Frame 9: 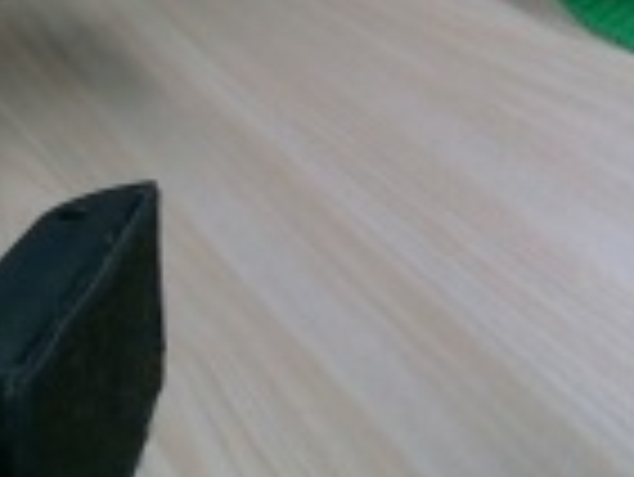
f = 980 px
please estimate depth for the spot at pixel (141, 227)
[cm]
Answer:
Maybe 9.5 centimeters.
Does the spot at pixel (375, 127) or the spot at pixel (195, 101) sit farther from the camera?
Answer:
The spot at pixel (195, 101), by depth.
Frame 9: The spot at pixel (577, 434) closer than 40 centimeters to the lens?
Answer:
Yes.
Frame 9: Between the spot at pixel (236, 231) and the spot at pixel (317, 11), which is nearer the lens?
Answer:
The spot at pixel (236, 231), I think.
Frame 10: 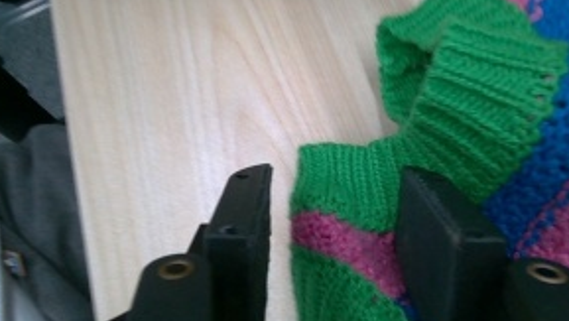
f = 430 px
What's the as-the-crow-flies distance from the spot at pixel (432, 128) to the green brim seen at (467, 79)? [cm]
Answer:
1.2 centimeters
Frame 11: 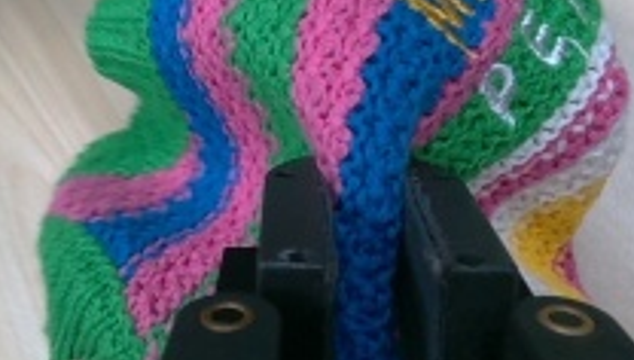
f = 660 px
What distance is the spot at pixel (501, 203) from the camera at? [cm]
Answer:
Close to 10.4 centimeters.
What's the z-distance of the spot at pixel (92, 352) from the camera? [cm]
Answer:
Depth: 11.0 centimeters.
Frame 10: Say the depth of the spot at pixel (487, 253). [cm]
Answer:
Roughly 6.4 centimeters from the viewpoint.
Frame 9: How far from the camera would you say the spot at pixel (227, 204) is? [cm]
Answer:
It's roughly 27.9 centimeters from the lens.
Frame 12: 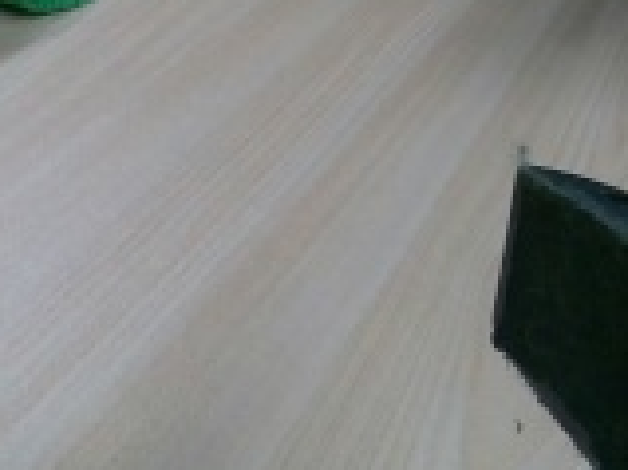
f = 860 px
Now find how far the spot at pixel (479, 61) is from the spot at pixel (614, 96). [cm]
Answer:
Straight line: 5.1 centimeters.
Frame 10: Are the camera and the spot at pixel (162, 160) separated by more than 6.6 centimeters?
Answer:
Yes.
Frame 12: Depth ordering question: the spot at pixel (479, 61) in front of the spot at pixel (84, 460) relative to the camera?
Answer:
No.
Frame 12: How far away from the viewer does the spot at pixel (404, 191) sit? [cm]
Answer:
It's roughly 24.3 centimeters from the lens.
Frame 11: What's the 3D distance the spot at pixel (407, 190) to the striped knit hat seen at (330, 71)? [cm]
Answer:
~1.8 centimeters
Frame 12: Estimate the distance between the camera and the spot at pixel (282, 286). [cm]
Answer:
Somewhere near 20.4 centimeters.
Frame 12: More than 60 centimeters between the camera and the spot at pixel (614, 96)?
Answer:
No.
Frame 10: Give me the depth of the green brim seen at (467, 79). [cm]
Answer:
The camera is 7.9 centimeters from the green brim seen at (467, 79).
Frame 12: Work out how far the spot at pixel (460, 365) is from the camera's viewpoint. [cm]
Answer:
Somewhere near 21.0 centimeters.
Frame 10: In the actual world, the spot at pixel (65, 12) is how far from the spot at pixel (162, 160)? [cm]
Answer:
I'd say 9.3 centimeters.
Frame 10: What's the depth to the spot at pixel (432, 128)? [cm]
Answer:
8.5 centimeters, roughly.
